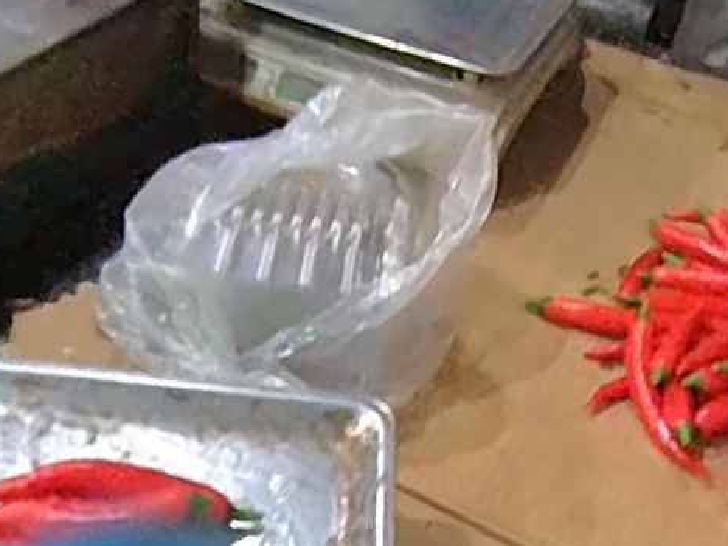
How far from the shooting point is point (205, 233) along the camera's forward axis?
0.540 m

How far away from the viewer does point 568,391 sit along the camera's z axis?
0.669 meters

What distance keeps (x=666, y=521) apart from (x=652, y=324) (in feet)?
0.475

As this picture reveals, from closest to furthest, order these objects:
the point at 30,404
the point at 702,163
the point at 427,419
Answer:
the point at 30,404 < the point at 427,419 < the point at 702,163

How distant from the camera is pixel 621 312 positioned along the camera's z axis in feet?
2.364

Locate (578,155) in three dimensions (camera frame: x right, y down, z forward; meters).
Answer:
(0.204, -0.112, 0.909)

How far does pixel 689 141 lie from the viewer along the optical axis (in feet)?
3.047

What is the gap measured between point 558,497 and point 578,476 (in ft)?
0.072

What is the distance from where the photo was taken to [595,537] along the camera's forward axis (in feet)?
1.933

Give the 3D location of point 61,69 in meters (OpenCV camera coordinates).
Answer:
(-0.225, -0.152, 0.682)

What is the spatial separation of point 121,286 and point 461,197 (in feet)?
0.761

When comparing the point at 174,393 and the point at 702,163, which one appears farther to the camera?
the point at 702,163

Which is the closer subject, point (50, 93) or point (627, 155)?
point (50, 93)

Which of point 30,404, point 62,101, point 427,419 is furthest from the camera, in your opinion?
point 62,101

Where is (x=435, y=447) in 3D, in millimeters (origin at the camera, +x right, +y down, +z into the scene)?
(46, 113, 614)

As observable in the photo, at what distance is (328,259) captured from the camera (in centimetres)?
65.7

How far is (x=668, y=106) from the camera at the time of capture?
97.2 cm

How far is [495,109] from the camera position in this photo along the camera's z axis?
81.2 cm

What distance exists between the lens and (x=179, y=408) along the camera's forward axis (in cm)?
49.6

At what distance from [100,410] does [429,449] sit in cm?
22.3

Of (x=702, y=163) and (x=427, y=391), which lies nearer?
(x=427, y=391)

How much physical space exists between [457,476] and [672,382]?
0.165 metres

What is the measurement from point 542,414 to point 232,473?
0.256 meters
